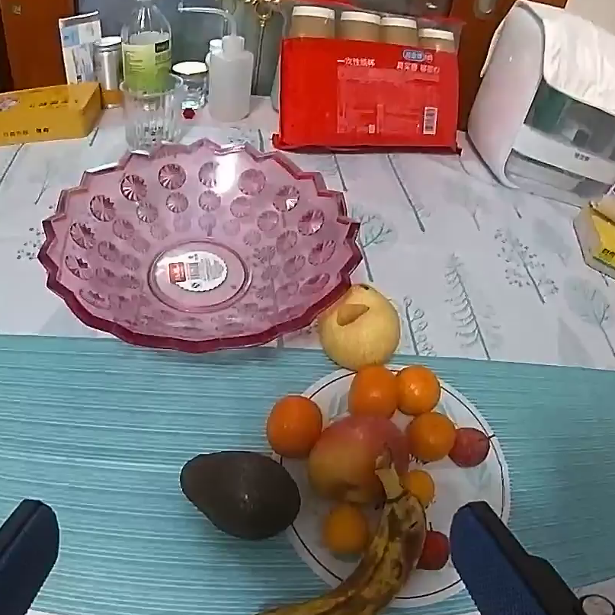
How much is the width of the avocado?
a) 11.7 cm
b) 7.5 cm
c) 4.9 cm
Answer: b
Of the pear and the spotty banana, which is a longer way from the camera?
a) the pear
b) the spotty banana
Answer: a
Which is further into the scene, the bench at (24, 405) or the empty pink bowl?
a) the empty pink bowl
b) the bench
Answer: a
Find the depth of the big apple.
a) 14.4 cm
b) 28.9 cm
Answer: b
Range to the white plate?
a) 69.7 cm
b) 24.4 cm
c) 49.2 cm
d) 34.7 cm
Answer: d
